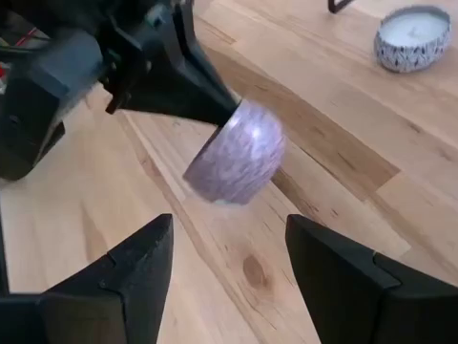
1. From the fingertips, how far forward (along the gripper axis) is the small white candle at (411, 29)? (Unit: cm) Just the number.
22.9
2. Please state the horizontal and vertical adjustment that aligns the gripper's axis with the small white candle at (411, 29). (Unit: cm) Just the number. Positive means right and down.
(+18.6, -8.1)
